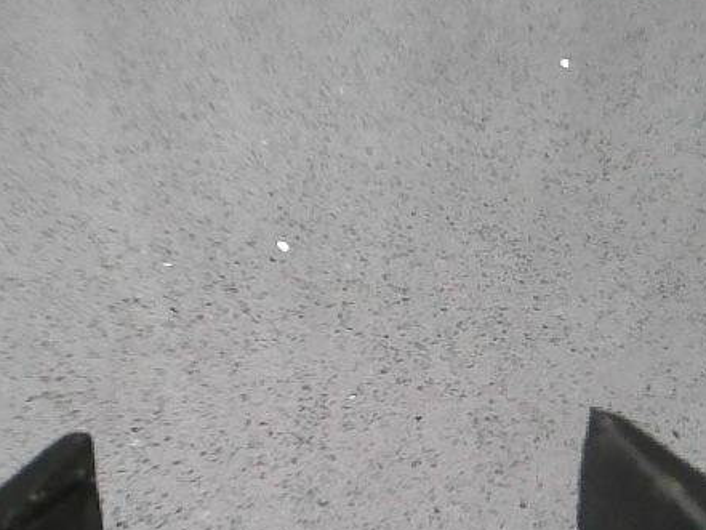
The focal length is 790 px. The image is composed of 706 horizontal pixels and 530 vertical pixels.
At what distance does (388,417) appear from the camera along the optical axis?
302mm

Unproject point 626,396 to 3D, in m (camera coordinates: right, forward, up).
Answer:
(0.106, 0.311, -0.051)

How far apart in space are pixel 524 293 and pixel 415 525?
116mm

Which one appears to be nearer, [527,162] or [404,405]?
[404,405]

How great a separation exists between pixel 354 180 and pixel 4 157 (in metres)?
0.18

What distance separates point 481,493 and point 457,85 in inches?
9.38

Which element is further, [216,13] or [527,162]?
[216,13]

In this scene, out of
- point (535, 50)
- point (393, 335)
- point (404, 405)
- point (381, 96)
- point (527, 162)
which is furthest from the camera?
point (535, 50)

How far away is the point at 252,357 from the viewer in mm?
319

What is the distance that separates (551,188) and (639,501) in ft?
1.00

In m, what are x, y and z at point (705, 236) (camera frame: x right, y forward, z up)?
(0.160, 0.368, 0.013)

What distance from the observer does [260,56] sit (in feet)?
1.49

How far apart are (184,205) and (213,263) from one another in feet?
0.13

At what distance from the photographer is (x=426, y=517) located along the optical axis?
0.28 m

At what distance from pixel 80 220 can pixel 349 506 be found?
7.36 inches

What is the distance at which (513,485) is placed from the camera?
11.24 inches

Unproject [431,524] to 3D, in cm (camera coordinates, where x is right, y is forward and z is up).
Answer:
(2.7, 27.6, -9.0)

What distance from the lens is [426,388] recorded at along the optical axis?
0.31m

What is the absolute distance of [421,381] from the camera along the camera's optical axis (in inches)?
12.31

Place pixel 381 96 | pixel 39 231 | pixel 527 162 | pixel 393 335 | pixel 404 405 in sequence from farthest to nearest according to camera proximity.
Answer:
pixel 381 96, pixel 527 162, pixel 39 231, pixel 393 335, pixel 404 405

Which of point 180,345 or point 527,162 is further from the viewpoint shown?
point 527,162

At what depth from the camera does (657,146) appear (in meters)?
0.41

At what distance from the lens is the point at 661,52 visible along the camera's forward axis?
462 millimetres
